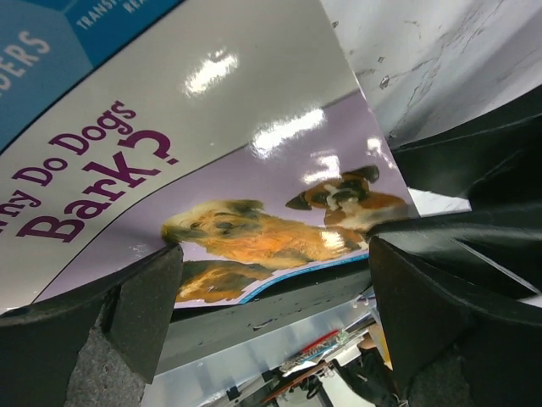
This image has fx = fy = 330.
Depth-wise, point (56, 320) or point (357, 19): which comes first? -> point (56, 320)
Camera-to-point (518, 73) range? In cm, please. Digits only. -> 18.6
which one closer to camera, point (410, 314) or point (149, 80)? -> point (149, 80)
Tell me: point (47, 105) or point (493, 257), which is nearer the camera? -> point (47, 105)
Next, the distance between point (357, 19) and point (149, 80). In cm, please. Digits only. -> 6.5
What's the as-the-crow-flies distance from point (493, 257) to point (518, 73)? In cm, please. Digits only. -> 11.3
